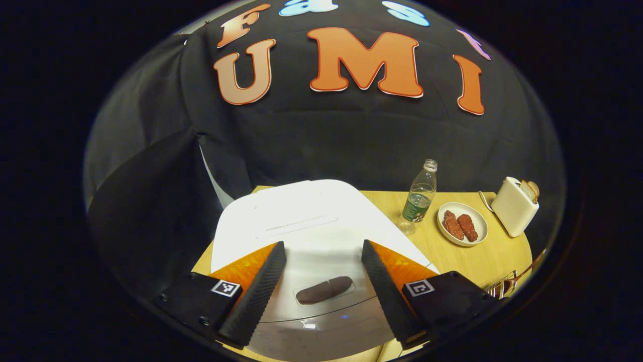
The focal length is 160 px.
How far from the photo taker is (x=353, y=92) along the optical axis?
41.1 cm

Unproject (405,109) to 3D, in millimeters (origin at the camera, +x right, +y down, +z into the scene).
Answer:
(268, -265, 406)

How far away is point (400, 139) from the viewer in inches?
18.44

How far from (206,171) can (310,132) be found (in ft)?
2.043

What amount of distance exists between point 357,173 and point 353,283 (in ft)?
1.627

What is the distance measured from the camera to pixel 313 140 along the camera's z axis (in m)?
0.540

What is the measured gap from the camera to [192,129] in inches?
22.25

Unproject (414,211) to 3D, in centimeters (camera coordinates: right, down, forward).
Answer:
(21.8, 7.4, 32.3)

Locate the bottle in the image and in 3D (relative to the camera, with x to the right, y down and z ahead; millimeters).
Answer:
(419, 198), at (217, 39, 306)

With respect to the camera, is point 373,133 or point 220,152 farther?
point 220,152

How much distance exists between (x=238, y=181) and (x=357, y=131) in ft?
2.291

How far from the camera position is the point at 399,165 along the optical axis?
52.5 cm

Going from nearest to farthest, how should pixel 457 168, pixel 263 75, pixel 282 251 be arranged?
pixel 282 251 < pixel 263 75 < pixel 457 168

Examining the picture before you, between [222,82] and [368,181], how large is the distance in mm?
780

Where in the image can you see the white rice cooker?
(302,221)

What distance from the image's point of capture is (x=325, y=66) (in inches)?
14.51

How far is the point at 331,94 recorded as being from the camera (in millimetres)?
430

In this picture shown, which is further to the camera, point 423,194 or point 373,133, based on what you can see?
point 373,133

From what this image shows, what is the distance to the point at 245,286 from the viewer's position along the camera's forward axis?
0.073 m
